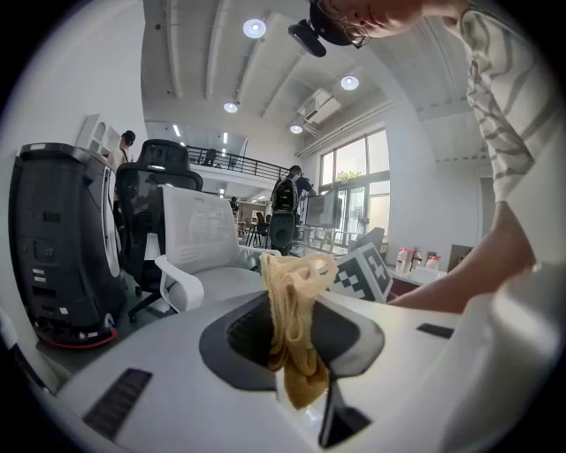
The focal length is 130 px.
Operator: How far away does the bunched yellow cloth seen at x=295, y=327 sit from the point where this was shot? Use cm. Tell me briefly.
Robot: Looking through the camera, the bunched yellow cloth seen at x=295, y=327 is about 9 cm away.
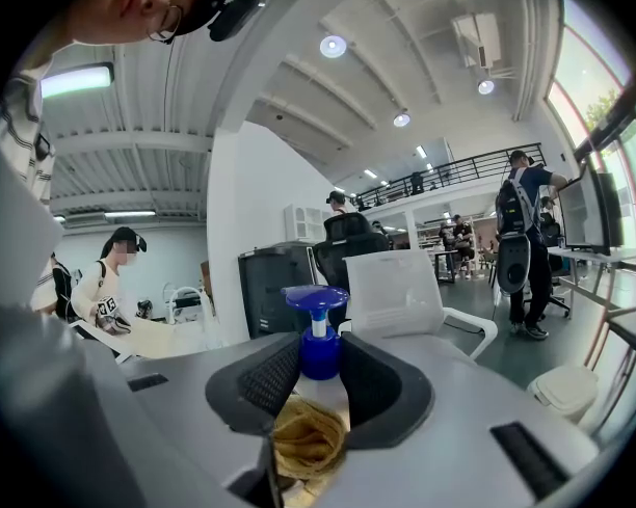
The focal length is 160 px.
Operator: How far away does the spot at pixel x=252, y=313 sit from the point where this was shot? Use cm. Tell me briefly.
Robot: Looking through the camera, the spot at pixel x=252, y=313 is about 129 cm away.
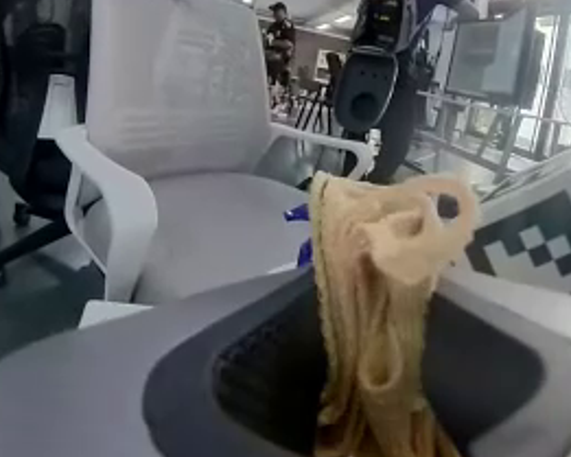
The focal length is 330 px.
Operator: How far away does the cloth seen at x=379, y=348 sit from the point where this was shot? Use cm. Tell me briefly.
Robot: Looking through the camera, the cloth seen at x=379, y=348 is about 10 cm away.
